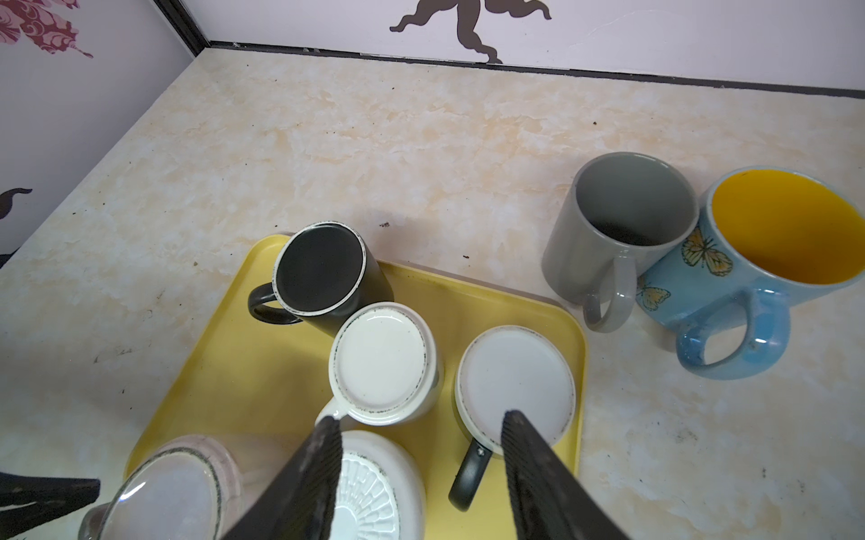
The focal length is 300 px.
Versus the yellow tray located at (250, 385), is the grey mug located at (629, 214) further right or further left in the image?
Answer: Right.
Taking the blue butterfly mug located at (773, 248) as the fixed target, in which direction, right or left, must the black mug located at (329, 278) travel within the frame?
Answer: Right.
Direction in the image for moving the yellow tray located at (250, 385) to the blue butterfly mug located at (773, 248)? Answer up or down.
Answer: Up.
Which way in the image, up or down, should the robot move the black mug located at (329, 278) to put it at the yellow tray located at (250, 385)?
Answer: Down.
Direction in the image for moving the grey mug located at (629, 214) to the yellow tray located at (250, 385)? Answer up or down.
Answer: Down.
